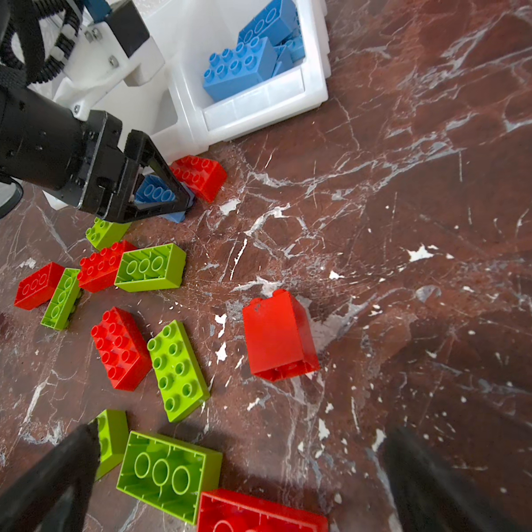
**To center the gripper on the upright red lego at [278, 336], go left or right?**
right

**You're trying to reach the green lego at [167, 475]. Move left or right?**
left

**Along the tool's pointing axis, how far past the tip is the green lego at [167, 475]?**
46 mm

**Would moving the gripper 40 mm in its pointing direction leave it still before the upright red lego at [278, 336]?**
yes

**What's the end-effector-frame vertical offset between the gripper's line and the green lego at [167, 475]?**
96 mm down

